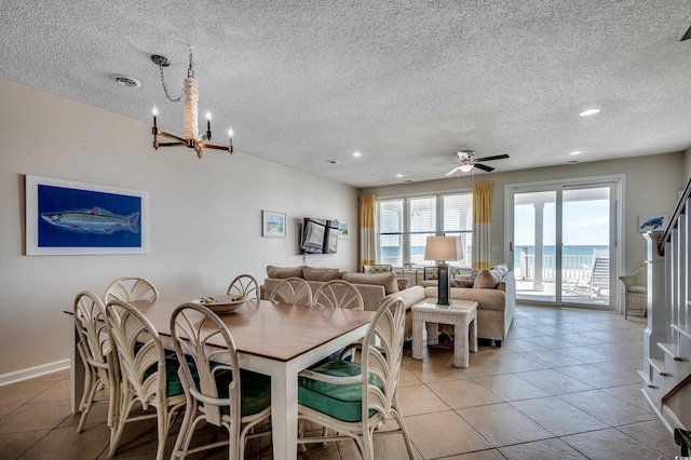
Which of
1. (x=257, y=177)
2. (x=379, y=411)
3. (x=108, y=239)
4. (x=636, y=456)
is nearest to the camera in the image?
(x=379, y=411)

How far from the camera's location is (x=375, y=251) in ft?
26.6

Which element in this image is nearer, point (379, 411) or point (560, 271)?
point (379, 411)

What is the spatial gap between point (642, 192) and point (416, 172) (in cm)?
379

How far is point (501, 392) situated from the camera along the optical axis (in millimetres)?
2646

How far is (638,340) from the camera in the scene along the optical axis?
4.02 metres

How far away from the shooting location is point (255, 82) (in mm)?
2877

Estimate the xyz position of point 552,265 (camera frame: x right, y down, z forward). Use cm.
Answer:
(401, 68, 626)

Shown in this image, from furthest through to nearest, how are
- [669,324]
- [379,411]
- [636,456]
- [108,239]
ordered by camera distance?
[108,239]
[669,324]
[636,456]
[379,411]

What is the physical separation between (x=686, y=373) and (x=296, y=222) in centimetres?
527

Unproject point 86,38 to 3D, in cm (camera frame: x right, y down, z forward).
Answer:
(-180, -134, 225)

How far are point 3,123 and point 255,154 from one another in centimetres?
286

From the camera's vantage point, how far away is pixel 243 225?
5078 mm

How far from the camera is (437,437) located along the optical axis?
6.68 ft

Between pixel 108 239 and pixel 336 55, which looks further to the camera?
pixel 108 239

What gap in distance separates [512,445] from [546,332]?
121 inches

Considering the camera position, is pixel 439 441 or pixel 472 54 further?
pixel 472 54

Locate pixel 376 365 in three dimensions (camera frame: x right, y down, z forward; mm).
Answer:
(154, 679, 1616)

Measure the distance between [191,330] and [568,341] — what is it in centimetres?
441

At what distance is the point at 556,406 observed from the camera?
2.41 m

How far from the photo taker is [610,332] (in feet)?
14.5

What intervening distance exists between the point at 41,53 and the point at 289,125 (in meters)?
2.21

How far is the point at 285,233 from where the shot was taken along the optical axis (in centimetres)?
588
